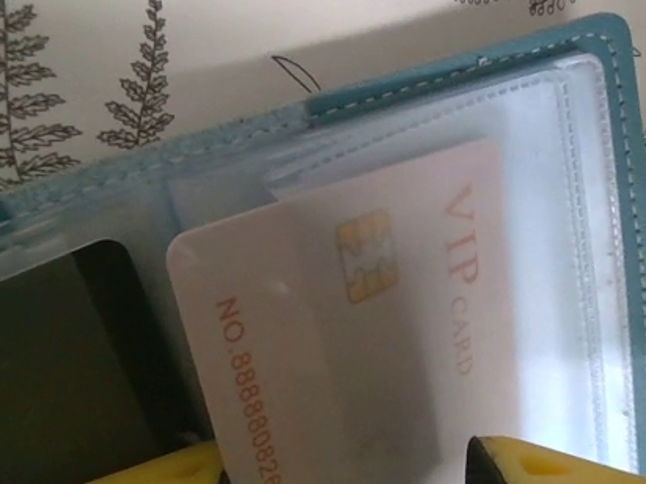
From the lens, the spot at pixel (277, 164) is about 0.086 m away.
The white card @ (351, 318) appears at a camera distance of 0.084 m.
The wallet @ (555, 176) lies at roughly 0.105 m from the camera.
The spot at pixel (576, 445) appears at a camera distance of 0.119 m.
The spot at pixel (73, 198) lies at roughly 0.083 m from the camera.
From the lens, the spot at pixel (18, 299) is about 0.081 m away.
